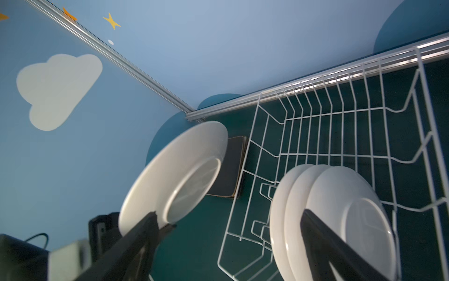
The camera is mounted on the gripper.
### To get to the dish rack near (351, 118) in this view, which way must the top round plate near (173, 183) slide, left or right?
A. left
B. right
B

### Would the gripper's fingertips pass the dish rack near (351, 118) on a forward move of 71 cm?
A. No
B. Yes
B

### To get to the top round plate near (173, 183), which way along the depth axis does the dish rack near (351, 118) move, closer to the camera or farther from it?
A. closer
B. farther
A

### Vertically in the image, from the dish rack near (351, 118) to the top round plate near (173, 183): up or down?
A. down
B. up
A

